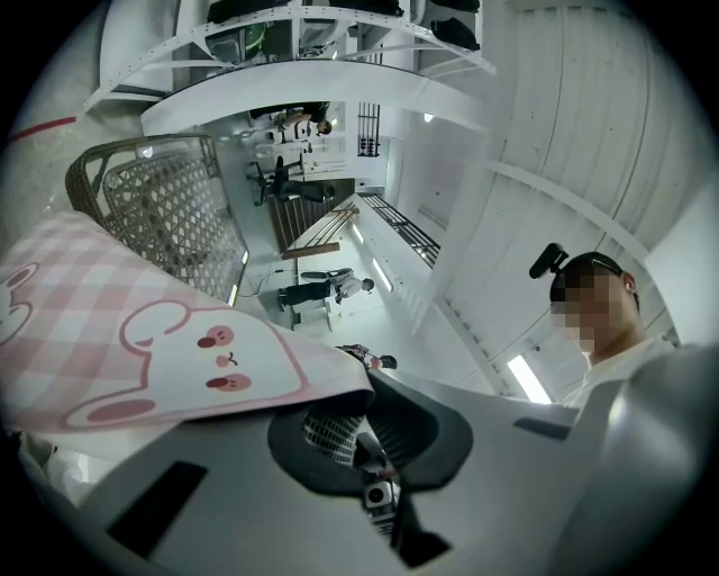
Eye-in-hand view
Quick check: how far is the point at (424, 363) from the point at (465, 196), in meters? about 2.922 meters
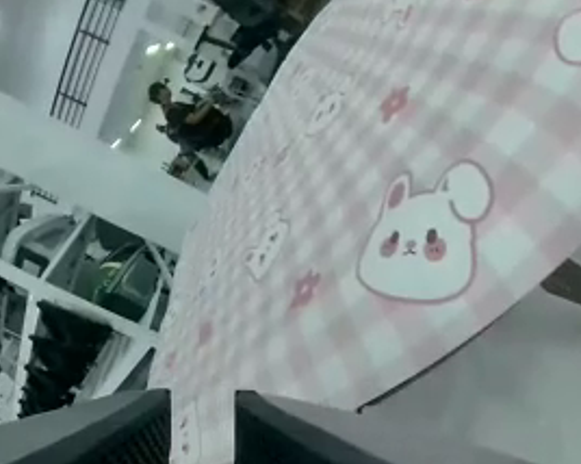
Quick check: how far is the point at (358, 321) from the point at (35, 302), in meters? about 1.105 meters
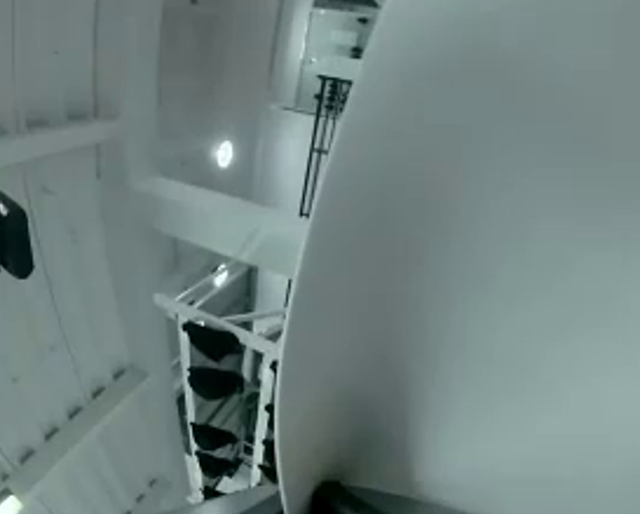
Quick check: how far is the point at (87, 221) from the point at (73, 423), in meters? about 1.409 meters
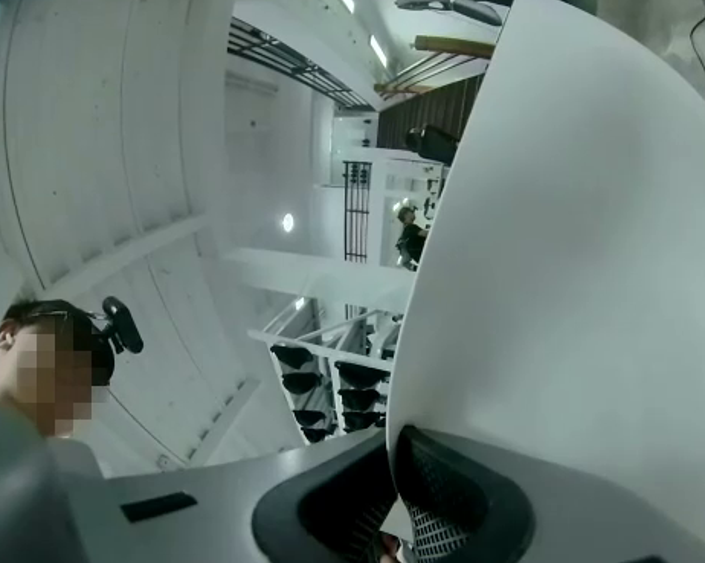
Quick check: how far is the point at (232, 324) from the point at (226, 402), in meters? about 0.857 meters
